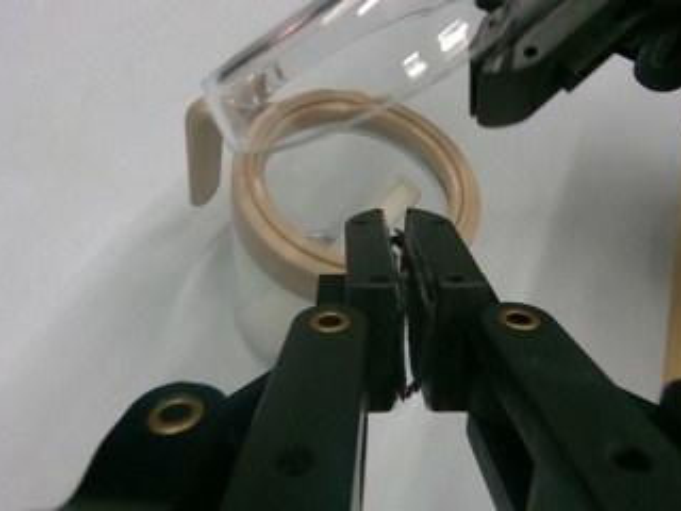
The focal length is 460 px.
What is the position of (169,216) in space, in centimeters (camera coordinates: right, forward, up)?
(-8.5, 23.5, 2.0)

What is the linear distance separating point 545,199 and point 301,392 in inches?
10.84

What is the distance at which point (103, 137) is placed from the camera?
254 mm

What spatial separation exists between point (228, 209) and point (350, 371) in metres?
0.193

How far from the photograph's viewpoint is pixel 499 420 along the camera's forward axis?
0.238 ft

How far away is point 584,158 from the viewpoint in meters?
0.322

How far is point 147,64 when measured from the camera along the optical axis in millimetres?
291

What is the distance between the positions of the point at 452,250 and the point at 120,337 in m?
0.161

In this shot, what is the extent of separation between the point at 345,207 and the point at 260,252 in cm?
13.0

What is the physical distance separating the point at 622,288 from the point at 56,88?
34.6 centimetres

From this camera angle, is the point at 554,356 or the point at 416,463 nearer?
the point at 554,356

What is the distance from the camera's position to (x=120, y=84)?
0.911 ft

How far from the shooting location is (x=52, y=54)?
0.921 feet

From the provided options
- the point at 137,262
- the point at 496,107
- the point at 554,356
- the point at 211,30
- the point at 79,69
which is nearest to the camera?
the point at 554,356

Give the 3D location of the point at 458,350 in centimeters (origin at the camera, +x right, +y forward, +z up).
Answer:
(2.1, 8.0, -1.7)

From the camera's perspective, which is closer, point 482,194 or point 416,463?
point 416,463

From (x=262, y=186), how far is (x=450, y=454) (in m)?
0.141

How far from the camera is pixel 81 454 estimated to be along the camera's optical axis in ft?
0.572

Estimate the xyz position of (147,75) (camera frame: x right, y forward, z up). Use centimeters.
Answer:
(-11.7, 28.7, 11.0)

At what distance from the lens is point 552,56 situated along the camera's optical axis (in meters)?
0.107

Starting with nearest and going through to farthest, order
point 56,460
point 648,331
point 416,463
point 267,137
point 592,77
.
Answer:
1. point 267,137
2. point 56,460
3. point 416,463
4. point 648,331
5. point 592,77

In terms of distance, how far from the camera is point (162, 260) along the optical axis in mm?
222

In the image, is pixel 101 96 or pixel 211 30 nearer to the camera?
pixel 101 96
